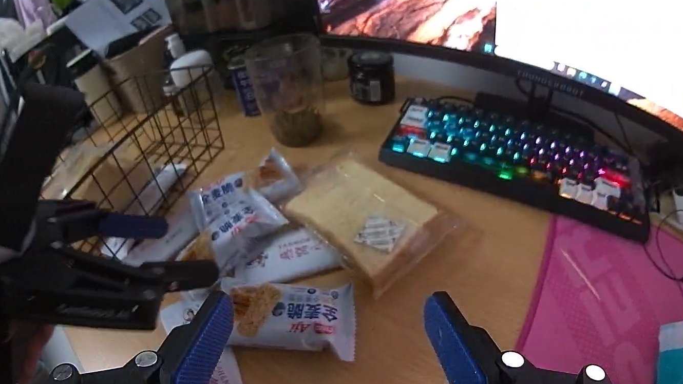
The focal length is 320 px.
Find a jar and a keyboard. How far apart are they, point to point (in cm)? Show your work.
Jar: at (283, 66), depth ≈ 30.0 cm
Keyboard: at (552, 166), depth ≈ 25.9 cm
Gap in the image plane ≈ 29.0 cm
Depth gap = 30.0 - 25.9 = 4.1 cm
Total distance = √(gap in the image plane² + depth gap²) = √(29.0² + 4.1²) = 29.3 cm
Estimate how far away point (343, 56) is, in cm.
48.2
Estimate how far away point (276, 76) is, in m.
0.310
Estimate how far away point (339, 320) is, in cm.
20.5
